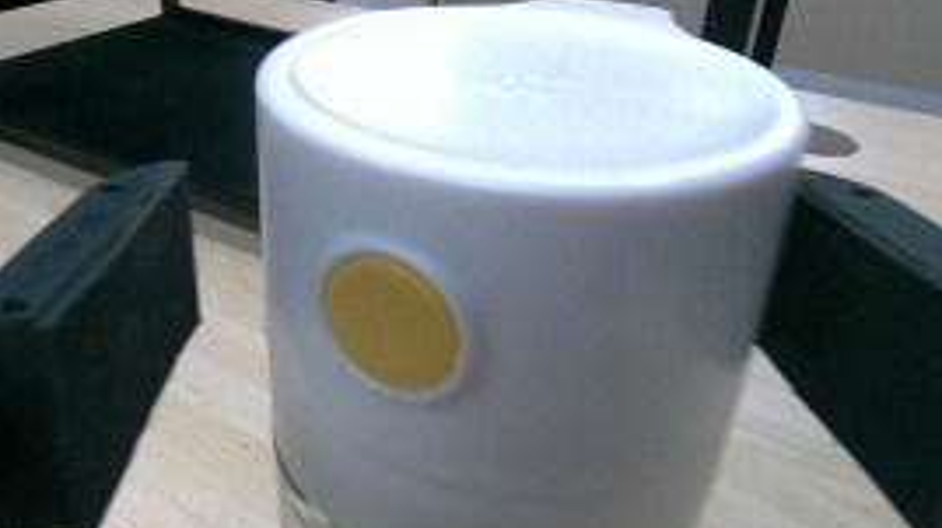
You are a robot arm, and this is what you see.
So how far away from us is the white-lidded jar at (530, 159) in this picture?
Around 6.3 centimetres.
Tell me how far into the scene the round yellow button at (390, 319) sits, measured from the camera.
I'd say 6.8 centimetres.
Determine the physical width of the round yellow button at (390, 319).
Somewhere near 1.4 centimetres.
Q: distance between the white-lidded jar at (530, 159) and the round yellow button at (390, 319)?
Estimated: 1.9 centimetres.
